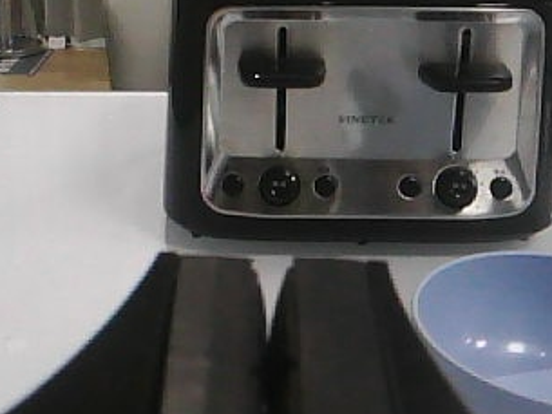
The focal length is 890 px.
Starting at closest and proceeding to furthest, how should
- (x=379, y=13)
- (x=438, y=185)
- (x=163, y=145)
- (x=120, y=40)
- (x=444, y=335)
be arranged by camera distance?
(x=444, y=335) < (x=379, y=13) < (x=438, y=185) < (x=163, y=145) < (x=120, y=40)

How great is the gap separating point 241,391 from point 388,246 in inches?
20.54

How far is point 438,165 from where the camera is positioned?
1.909 feet

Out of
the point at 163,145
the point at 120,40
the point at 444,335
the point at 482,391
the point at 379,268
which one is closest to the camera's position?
the point at 379,268

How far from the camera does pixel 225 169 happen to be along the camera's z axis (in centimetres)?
57.7

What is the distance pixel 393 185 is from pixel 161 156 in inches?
9.88

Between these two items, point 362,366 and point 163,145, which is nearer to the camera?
point 362,366

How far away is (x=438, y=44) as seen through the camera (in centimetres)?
55.0

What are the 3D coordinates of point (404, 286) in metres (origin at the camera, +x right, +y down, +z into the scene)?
(0.080, 0.049, 0.560)

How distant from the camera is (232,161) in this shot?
576mm

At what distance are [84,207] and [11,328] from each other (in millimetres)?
168

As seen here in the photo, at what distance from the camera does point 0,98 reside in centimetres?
89.8

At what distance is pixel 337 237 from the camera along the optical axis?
1.947 feet

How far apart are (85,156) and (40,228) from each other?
142 mm

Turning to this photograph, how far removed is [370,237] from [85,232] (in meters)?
0.196

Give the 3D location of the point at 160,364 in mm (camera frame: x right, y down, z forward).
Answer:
(-12, 16, 92)

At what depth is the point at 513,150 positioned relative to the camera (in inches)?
22.90

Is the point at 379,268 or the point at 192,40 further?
the point at 192,40

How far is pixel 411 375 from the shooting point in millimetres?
93

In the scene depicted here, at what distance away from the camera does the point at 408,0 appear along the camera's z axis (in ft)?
1.765

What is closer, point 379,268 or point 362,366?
point 362,366

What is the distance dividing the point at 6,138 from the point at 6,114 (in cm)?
6.6

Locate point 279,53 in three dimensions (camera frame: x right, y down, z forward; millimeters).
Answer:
(2, -96, 551)
